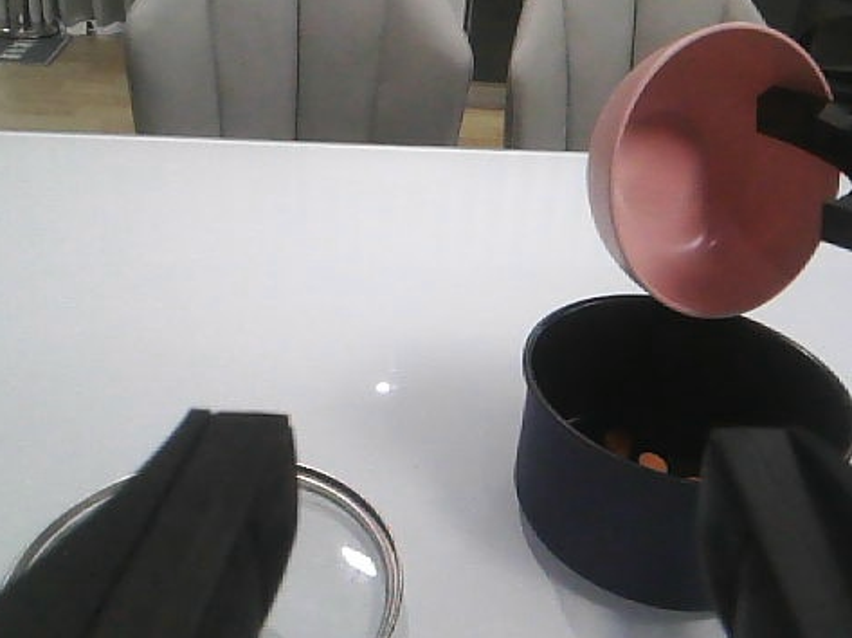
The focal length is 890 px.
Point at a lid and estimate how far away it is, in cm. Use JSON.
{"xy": [325, 633], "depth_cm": 40.1}
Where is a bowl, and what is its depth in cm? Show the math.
Location: (629, 377)
Edges: (548, 549), (755, 323)
Span in pixels = √((755 − 548)² + (549 − 323)²) = 306 px
Real span ≈ 16.9 cm
Distance from the camera = focal length × real span / span in pixels = 890 × 16.9 / 306 = 49.2 cm
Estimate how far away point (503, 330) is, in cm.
64.2
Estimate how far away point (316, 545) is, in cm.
44.5
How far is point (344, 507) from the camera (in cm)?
46.7
